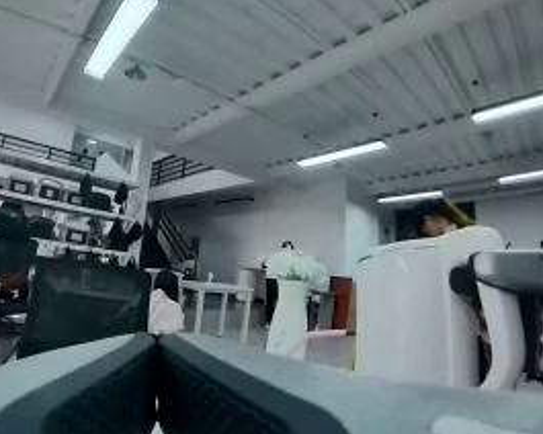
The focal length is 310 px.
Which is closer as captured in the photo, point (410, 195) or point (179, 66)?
point (179, 66)

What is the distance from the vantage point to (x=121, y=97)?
3287 mm

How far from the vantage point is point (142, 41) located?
2370 millimetres

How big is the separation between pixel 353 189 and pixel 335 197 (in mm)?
414

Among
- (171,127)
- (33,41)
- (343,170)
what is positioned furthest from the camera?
(343,170)

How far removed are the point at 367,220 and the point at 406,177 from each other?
108.7 cm

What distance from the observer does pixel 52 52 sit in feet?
7.447

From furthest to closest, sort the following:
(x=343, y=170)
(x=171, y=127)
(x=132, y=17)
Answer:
(x=343, y=170) > (x=171, y=127) > (x=132, y=17)

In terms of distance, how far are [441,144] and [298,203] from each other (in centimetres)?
259.4

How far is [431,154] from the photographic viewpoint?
4921 millimetres

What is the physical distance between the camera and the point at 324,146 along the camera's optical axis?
4.806 metres

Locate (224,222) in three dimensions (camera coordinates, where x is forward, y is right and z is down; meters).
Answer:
(6.097, -0.901, 0.107)

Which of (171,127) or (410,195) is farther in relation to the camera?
(410,195)

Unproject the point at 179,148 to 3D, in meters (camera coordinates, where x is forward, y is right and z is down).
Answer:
(4.323, -1.309, -1.009)

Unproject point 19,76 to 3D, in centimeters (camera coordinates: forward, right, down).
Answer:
(255.0, -282.3, -165.8)

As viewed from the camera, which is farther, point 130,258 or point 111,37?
point 130,258

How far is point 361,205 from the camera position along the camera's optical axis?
606.7cm

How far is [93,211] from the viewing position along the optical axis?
2931 mm

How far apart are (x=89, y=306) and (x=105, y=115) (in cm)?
339.4

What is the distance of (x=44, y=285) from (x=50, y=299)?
0.061 meters

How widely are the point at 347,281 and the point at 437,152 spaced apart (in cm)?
254.2

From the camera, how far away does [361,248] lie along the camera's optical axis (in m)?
5.959

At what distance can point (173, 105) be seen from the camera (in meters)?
3.572
